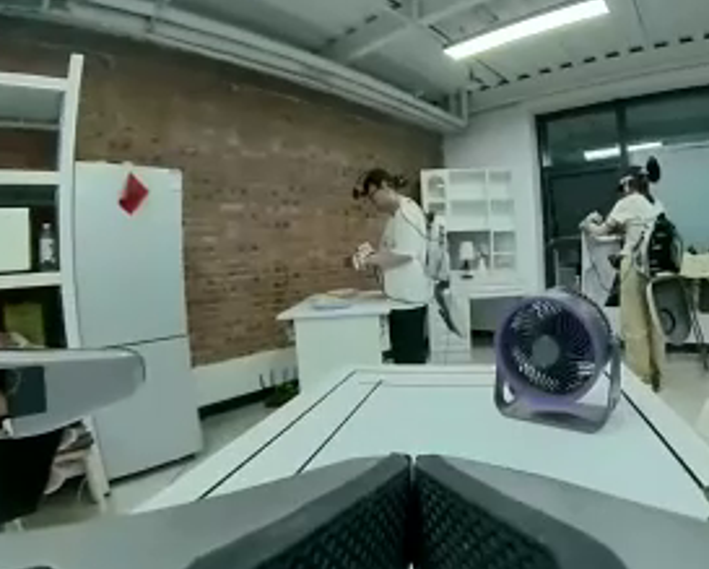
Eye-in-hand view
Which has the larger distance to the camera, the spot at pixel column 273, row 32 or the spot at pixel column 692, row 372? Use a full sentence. Measured from the camera, the farther of the spot at pixel column 273, row 32 and the spot at pixel column 692, row 372 is the spot at pixel column 273, row 32.
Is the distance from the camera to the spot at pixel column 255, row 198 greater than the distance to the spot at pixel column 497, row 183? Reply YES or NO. NO
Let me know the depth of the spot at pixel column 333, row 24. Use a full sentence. From the lens, the spot at pixel column 333, row 24 is about 2.71 m away.
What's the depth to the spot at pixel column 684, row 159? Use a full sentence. The spot at pixel column 684, row 159 appears at a camera distance of 2.81 m.
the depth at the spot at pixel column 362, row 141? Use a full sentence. From the viewpoint of this photo, the spot at pixel column 362, row 141 is 3.47 m away.
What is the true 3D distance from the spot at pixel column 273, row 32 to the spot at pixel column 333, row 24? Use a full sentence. The 3D distance between the spot at pixel column 273, row 32 and the spot at pixel column 333, row 24 comes to 0.49 m.
